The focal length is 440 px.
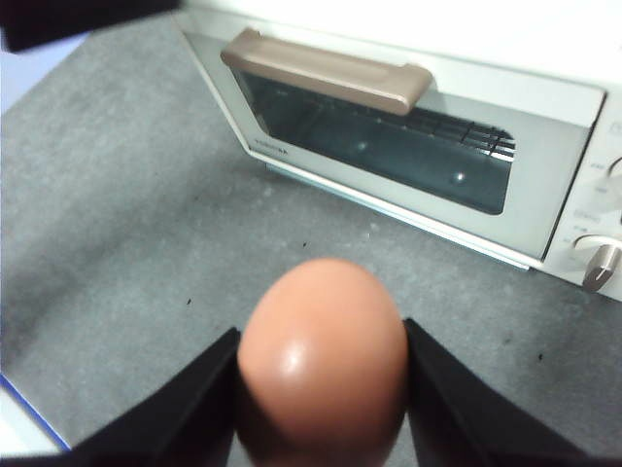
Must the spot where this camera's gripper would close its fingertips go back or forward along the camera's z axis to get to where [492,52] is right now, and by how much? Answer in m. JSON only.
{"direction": "forward", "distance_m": 0.082}

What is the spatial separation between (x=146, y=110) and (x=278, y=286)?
55.6 centimetres

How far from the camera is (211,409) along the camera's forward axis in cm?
9.0

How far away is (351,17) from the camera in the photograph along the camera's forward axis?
9.61 inches

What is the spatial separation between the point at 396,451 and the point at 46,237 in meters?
0.440

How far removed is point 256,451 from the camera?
0.090 m

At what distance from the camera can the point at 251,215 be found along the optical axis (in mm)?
451

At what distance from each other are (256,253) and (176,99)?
11.01 inches

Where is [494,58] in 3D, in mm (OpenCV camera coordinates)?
(82, -81, 205)

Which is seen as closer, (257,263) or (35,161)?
(257,263)

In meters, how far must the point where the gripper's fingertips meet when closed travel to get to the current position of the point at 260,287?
0.289

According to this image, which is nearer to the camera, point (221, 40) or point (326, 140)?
point (221, 40)

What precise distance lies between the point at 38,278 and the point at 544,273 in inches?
19.64

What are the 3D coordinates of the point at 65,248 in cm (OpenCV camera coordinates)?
(-28.1, 1.8, 48.9)

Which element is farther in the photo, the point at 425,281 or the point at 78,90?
the point at 78,90

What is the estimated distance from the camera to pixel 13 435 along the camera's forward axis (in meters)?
0.388

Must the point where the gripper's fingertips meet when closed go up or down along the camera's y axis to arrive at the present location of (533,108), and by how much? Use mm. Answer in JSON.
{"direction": "up", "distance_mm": 90}

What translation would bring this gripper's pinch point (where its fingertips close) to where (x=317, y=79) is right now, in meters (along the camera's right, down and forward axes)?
(-0.002, -0.115, 0.123)

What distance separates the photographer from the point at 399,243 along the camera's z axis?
39.5 cm

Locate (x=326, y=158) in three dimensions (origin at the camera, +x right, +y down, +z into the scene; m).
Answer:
(0.007, -0.066, 0.390)

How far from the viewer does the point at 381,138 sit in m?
0.430

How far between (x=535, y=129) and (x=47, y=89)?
0.704 metres

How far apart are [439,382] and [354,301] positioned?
0.023m

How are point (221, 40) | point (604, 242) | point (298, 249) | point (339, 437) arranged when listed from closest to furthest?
point (339, 437) < point (604, 242) < point (221, 40) < point (298, 249)

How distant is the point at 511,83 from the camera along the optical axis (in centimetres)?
21.0

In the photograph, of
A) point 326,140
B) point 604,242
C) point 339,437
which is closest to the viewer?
point 339,437

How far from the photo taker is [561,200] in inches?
10.20
